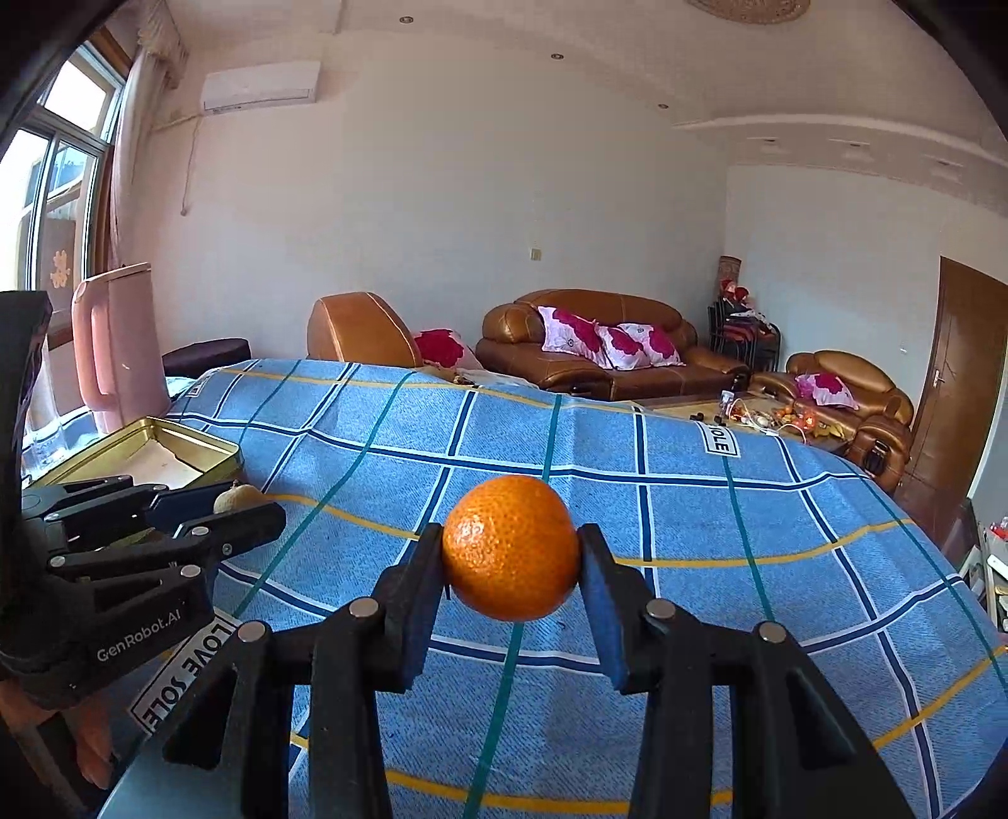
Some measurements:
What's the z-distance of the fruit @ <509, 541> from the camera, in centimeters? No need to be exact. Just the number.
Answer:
10
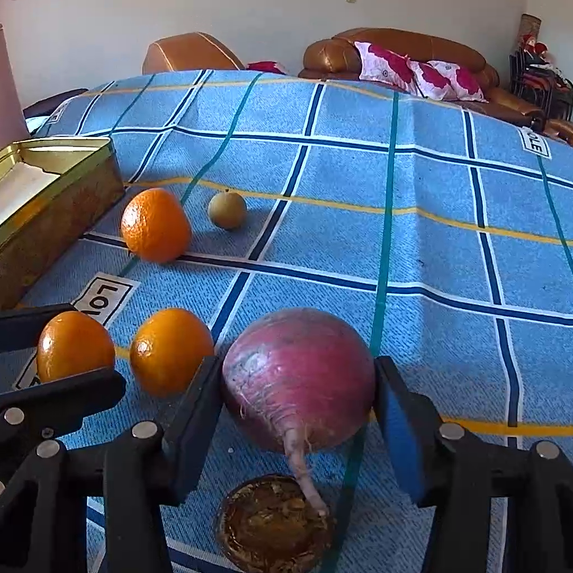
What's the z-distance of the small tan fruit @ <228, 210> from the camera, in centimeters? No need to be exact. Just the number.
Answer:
22
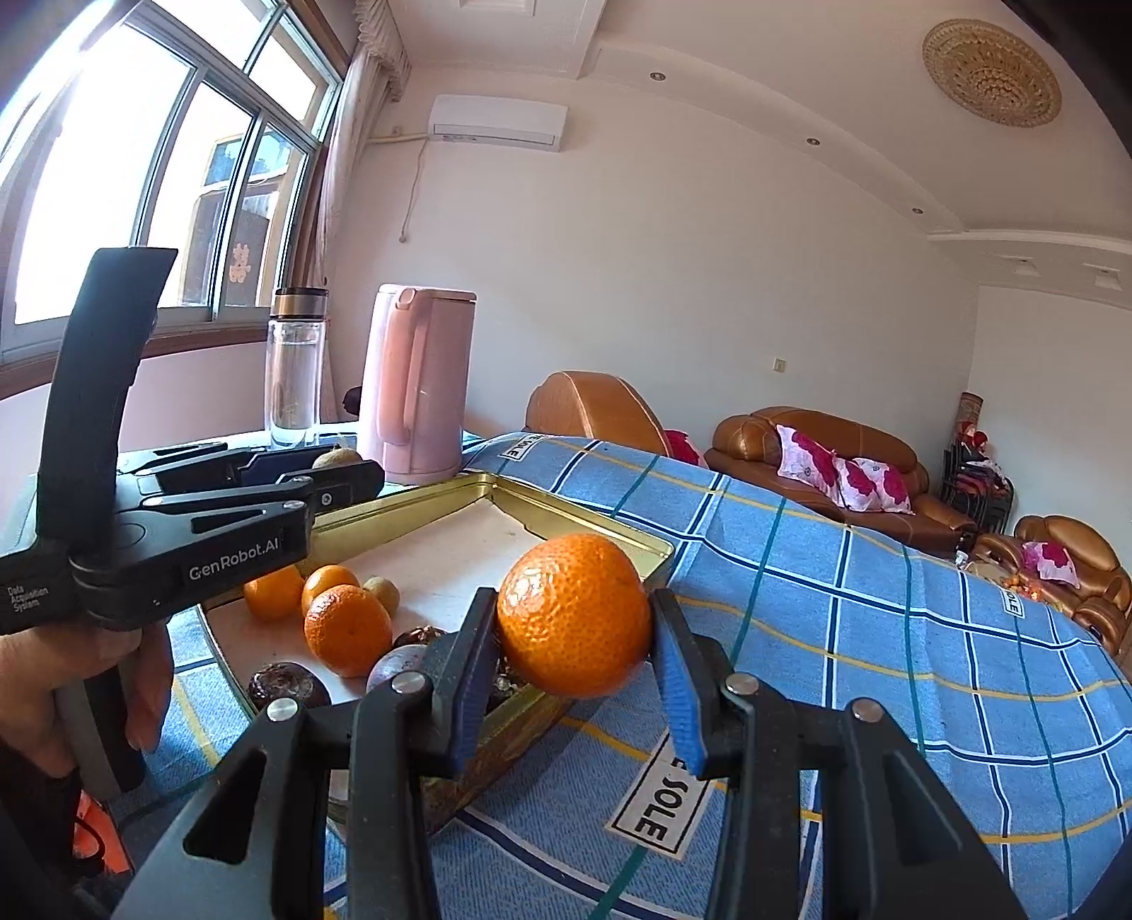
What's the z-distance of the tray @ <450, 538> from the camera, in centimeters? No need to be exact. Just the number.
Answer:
35
